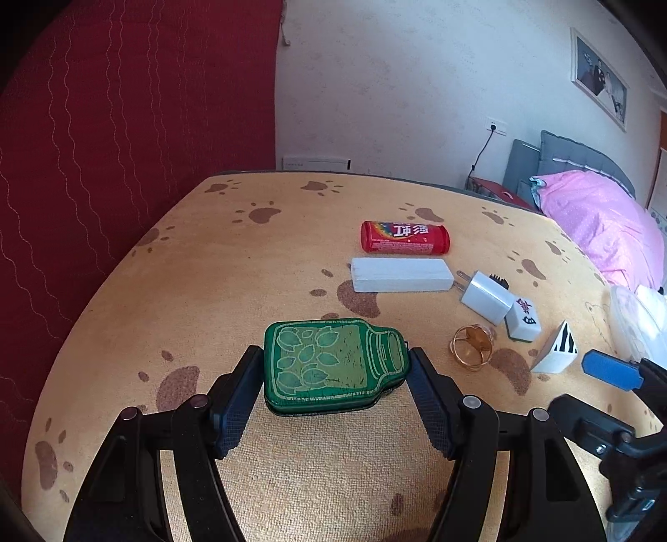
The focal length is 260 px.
Measured in 3D, the distance from the green bottle-shaped tin keychain at [334, 363] to the point at [489, 338] is 147 mm.
Measured in 3D, the distance from the point at [324, 231] to the point at [147, 399] is 236 mm.
Measured in 3D, the distance from the point at [349, 236] to the point at [330, 105] is 1328 mm.
